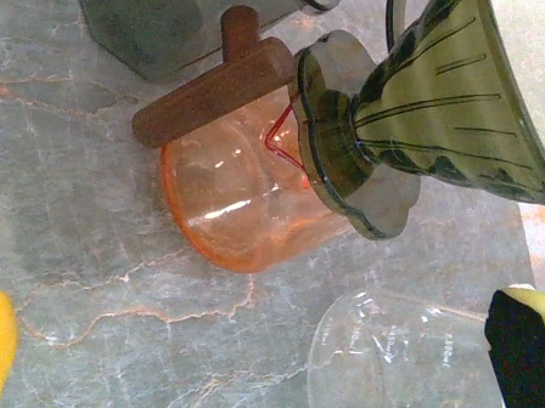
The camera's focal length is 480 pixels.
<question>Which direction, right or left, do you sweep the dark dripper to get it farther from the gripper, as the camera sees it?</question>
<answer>right</answer>
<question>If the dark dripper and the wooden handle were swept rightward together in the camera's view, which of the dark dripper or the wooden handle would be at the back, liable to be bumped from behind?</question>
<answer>the wooden handle</answer>
